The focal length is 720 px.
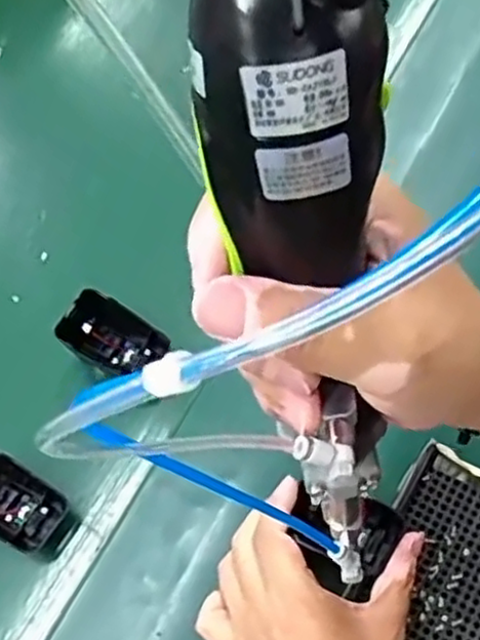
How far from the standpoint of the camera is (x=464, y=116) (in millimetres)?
600

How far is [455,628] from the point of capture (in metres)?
0.391

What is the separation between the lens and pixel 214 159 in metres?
0.196

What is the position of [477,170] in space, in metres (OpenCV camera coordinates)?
(0.197, -0.116, 0.609)

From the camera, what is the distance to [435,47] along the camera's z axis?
63.8 centimetres

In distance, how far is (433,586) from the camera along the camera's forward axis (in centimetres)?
40.6

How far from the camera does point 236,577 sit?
395mm

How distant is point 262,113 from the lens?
177mm

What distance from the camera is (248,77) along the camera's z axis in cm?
17.2

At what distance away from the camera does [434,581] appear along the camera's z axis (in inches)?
16.02

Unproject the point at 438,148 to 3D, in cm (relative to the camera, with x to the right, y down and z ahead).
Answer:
(16.3, -13.2, 60.6)
